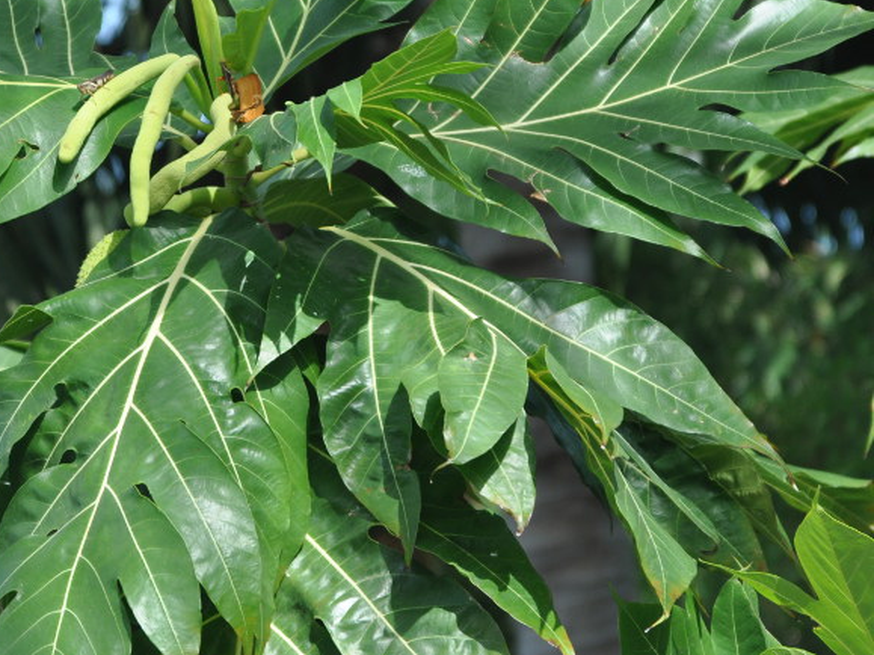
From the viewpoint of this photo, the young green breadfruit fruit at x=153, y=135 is 5.9 feet away.
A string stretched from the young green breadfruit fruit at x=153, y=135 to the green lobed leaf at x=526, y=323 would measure 1.2 feet.
